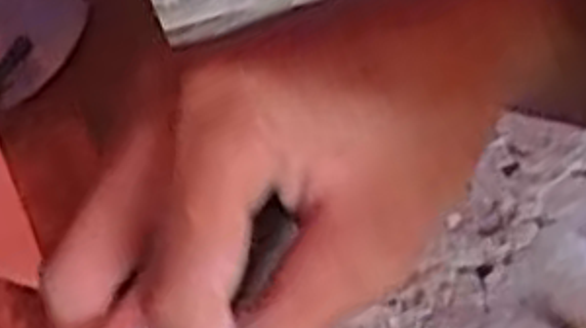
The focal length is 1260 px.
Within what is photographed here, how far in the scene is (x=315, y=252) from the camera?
0.939 ft

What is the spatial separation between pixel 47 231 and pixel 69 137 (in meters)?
0.052

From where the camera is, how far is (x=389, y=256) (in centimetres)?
28.9

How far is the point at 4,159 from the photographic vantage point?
1.766ft

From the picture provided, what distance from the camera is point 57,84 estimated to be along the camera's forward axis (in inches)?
23.16

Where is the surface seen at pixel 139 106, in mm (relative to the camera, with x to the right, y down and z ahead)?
(-34, -13, 282)

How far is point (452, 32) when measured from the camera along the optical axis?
0.306 m

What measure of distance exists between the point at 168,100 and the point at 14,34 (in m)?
0.347

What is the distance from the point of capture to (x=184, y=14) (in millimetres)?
1777

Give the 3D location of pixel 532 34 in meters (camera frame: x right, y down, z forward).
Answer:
(0.059, -0.033, 0.326)

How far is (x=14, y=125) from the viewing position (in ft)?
1.831

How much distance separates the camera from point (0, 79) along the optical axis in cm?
56.9

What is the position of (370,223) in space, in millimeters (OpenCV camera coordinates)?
(17, 13, 286)

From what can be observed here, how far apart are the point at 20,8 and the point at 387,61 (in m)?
0.369

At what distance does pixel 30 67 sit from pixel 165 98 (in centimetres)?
32.2

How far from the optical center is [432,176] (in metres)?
0.293
